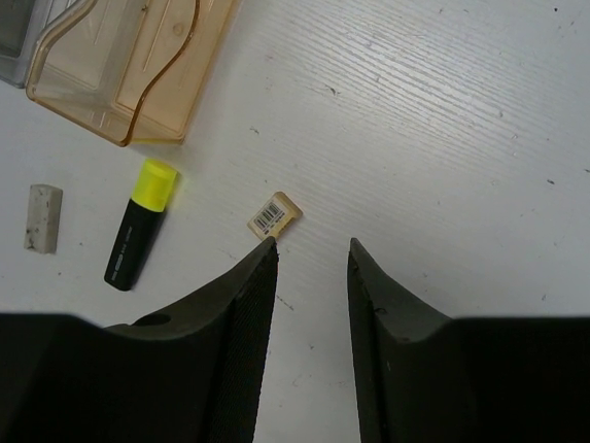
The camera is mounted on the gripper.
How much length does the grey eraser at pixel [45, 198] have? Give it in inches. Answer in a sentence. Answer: The estimate for the length of the grey eraser at pixel [45, 198] is 2.2 inches.
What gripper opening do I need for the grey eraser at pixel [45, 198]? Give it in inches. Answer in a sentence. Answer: The real width of the grey eraser at pixel [45, 198] is roughly 0.9 inches.
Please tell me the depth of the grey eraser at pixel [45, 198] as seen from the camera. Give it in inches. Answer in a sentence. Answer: The distance from the camera to the grey eraser at pixel [45, 198] comes out to 12.5 inches.
